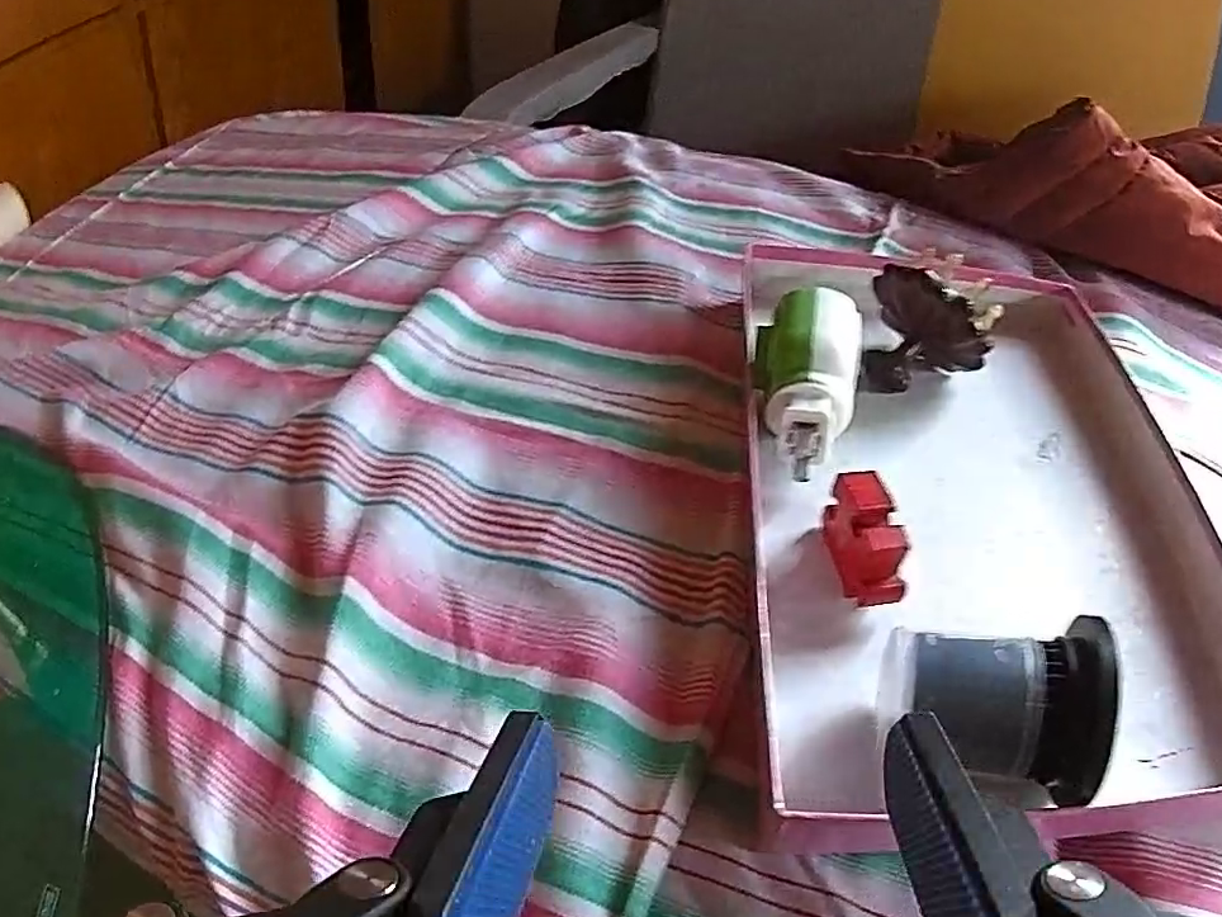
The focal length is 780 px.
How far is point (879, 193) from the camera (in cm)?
54.2
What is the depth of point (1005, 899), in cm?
7.3
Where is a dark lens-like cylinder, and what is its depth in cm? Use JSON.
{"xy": [1016, 698], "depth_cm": 19.8}
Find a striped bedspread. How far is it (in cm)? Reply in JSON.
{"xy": [356, 445], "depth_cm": 30.2}
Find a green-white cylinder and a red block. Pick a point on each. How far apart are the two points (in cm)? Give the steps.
Green-white cylinder: pixel (806, 364), depth ≈ 29.0 cm
Red block: pixel (868, 539), depth ≈ 25.3 cm
Gap in the image plane ≈ 6.7 cm
Depth gap = 29.0 - 25.3 = 3.7 cm
Distance = √(gap in the image plane² + depth gap²) = √(6.7² + 3.7²) = 7.7 cm
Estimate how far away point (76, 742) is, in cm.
20.2
